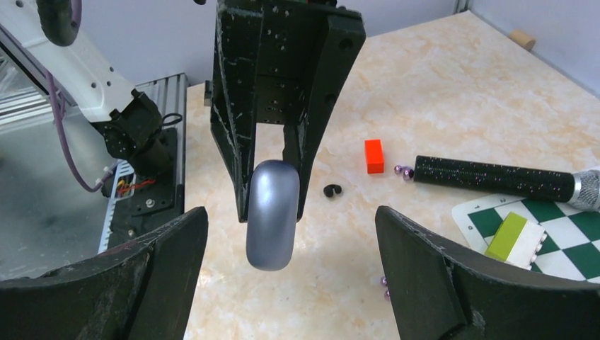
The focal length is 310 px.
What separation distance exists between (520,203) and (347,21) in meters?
0.385

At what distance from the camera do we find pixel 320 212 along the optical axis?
0.448m

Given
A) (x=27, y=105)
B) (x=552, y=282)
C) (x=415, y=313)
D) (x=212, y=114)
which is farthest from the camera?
(x=27, y=105)

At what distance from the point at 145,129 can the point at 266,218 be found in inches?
14.96

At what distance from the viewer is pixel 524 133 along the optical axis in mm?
479

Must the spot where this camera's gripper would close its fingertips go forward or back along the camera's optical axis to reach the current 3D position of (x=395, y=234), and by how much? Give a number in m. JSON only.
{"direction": "back", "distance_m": 0.027}

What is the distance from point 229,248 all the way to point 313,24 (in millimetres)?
348

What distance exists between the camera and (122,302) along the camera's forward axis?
0.247ft

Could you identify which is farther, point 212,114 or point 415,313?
point 212,114

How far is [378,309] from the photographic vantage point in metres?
0.355

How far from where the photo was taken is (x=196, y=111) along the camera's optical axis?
651 millimetres

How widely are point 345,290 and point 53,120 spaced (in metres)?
0.760

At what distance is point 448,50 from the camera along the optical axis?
0.646 meters

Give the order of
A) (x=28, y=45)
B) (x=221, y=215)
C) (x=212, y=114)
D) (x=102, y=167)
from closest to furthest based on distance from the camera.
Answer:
(x=212, y=114) < (x=28, y=45) < (x=221, y=215) < (x=102, y=167)

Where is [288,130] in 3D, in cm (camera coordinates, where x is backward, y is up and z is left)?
(-22.5, 3.0, 0.9)

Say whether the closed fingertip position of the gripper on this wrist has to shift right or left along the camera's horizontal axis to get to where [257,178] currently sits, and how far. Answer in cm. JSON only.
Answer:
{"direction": "left", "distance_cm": 1.8}

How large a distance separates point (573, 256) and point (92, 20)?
89.6cm

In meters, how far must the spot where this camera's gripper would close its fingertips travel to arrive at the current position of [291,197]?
0.013

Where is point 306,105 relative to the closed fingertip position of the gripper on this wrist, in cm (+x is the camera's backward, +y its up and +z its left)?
(-3.5, 6.1, -0.7)

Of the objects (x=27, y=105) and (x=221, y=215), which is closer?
(x=221, y=215)

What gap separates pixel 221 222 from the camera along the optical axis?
46.5cm

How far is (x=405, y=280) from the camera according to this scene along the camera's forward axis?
4.33 inches

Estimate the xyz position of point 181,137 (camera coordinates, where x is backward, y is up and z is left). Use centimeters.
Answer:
(-60.1, 6.9, 23.4)

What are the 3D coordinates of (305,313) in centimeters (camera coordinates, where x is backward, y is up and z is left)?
(-36.5, -16.9, -0.6)

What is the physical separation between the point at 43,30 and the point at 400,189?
1.603 ft

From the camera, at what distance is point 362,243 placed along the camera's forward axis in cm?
40.9

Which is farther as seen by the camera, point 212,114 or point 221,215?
point 221,215
